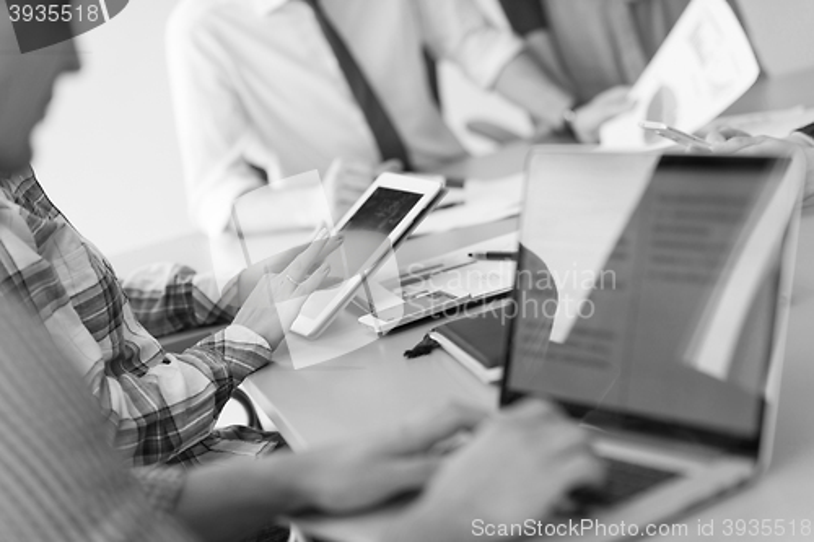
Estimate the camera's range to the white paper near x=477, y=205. 1.74 metres.
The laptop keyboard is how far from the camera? 0.91 metres.
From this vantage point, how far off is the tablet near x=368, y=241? 1.36 metres.
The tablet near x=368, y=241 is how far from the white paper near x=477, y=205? 0.42 metres.
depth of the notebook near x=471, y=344 1.18 metres.
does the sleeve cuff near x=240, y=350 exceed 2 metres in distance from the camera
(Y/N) N.
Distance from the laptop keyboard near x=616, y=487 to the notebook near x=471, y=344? 0.30 metres.
